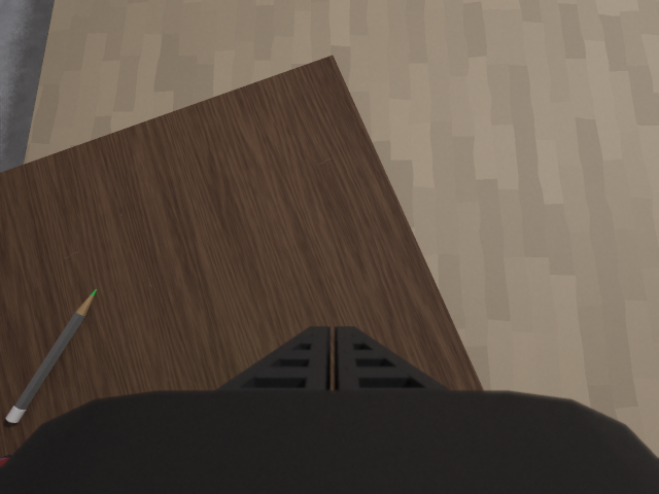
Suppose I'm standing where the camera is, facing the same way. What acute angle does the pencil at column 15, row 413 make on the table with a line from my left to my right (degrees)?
62
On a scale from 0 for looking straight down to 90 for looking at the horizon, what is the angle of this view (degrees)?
14
